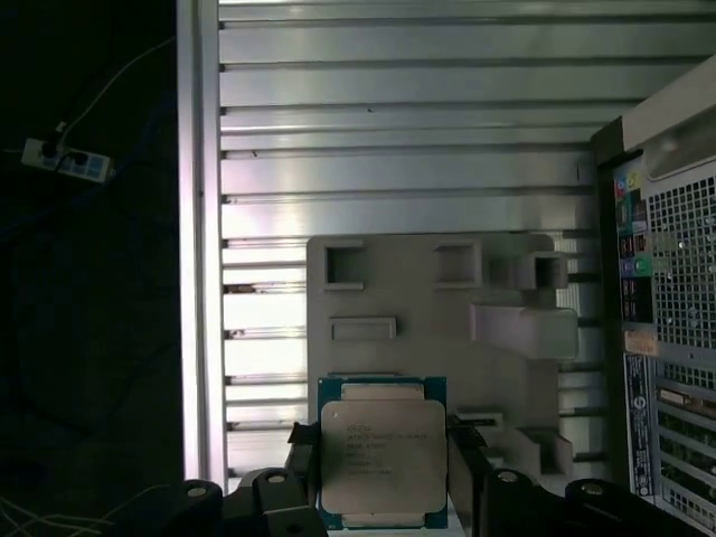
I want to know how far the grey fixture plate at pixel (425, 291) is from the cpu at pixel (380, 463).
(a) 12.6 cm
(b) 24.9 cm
(b) 24.9 cm
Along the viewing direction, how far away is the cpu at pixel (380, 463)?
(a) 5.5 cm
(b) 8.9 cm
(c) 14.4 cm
(c) 14.4 cm
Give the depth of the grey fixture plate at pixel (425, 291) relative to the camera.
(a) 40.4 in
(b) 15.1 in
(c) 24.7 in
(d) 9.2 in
(b) 15.1 in
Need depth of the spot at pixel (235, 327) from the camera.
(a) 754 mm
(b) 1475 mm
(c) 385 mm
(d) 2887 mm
(c) 385 mm
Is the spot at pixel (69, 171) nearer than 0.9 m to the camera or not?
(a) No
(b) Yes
(a) No
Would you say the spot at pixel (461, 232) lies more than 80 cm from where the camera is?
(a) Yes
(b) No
(b) No
